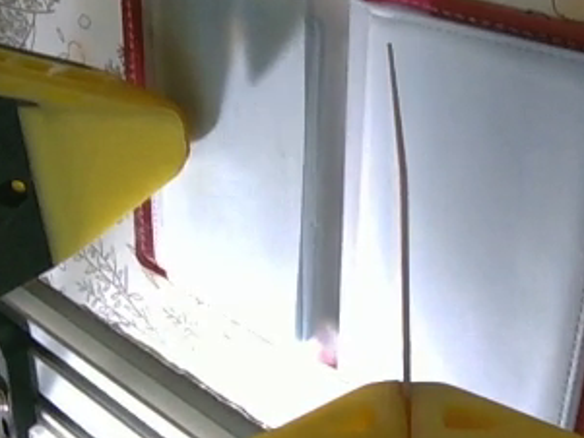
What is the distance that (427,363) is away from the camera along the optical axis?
173mm

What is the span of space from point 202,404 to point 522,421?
202 millimetres

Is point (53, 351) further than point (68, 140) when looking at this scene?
Yes

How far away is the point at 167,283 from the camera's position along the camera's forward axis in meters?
0.258

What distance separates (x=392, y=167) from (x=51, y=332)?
0.731ft

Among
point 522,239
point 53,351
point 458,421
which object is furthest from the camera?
point 53,351

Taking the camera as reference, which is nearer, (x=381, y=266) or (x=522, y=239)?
(x=522, y=239)

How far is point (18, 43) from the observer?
275 millimetres

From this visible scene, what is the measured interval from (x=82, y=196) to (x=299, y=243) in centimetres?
5.2

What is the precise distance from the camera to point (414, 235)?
0.533 feet

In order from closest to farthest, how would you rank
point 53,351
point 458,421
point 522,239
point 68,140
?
point 458,421 < point 522,239 < point 68,140 < point 53,351

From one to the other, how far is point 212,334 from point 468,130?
13.2cm

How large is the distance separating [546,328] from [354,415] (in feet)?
0.247

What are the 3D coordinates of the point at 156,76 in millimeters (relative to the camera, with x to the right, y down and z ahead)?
(-36, -39, 207)

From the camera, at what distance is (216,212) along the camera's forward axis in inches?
8.20

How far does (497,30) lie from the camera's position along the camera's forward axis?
13.5 cm

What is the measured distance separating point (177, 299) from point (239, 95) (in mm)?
93

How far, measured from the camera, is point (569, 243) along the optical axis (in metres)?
0.136

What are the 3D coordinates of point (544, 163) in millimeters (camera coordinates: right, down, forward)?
(46, -10, 134)

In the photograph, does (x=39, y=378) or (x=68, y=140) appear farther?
(x=39, y=378)

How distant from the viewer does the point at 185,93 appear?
201 mm

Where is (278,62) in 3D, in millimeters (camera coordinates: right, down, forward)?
(-3, -36, 173)

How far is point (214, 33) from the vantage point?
18.5 cm
